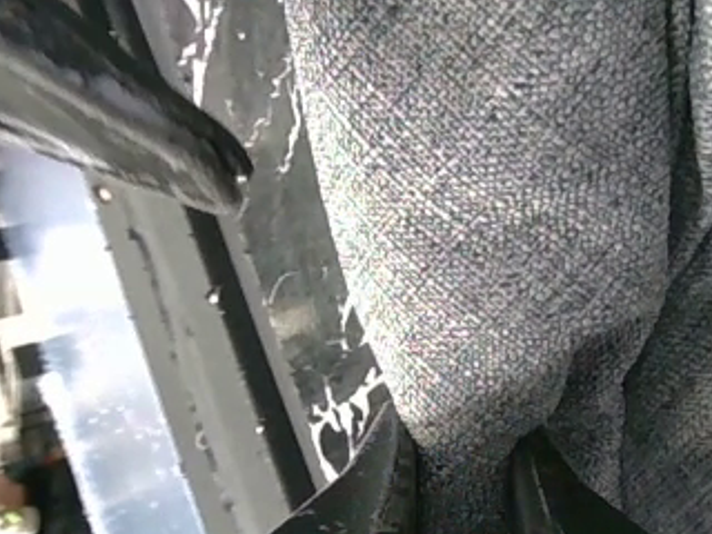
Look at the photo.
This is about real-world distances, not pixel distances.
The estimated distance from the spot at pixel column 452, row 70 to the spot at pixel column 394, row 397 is 4.6 cm.
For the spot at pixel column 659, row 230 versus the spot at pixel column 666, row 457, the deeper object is the spot at pixel column 666, row 457.
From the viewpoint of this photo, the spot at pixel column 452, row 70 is 9.8 cm away.
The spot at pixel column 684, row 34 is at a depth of 9.9 cm.
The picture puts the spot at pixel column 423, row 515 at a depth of 12.1 cm.
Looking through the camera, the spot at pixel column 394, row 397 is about 12.0 cm away.
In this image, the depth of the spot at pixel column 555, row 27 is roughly 9.4 cm.
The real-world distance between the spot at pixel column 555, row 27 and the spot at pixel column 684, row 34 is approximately 1.8 cm.
